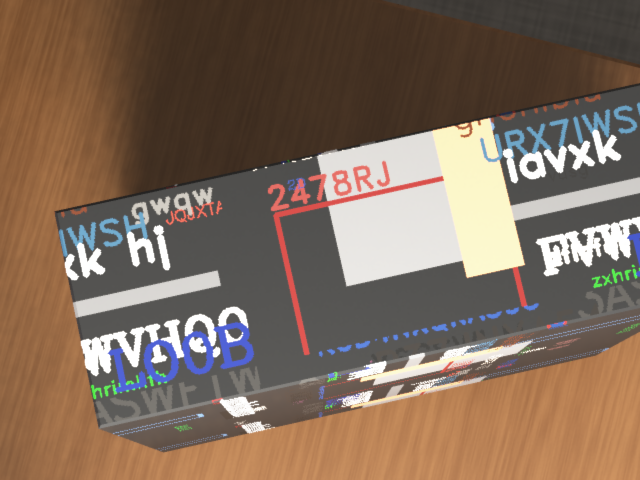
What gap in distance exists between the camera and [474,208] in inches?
19.22

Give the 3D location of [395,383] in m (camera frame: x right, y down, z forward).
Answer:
(0.024, 0.045, 0.578)

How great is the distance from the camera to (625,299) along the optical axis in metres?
0.485

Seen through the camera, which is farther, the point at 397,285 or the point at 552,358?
the point at 552,358

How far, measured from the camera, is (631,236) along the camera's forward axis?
1.598 feet

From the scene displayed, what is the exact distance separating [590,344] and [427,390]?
0.081m

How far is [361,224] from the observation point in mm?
487

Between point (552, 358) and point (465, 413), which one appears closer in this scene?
point (552, 358)

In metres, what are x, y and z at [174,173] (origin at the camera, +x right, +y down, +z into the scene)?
(-0.056, -0.025, 0.702)

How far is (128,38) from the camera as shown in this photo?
0.709 m

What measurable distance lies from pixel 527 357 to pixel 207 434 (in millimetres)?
114

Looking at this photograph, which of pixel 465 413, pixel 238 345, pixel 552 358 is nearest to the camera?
pixel 238 345

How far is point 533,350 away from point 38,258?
217mm

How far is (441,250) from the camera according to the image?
486 millimetres

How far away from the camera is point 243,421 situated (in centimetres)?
59.9

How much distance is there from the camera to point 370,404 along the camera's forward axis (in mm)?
676

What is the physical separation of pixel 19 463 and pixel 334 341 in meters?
0.240

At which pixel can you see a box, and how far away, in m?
(360, 273), 0.485 m
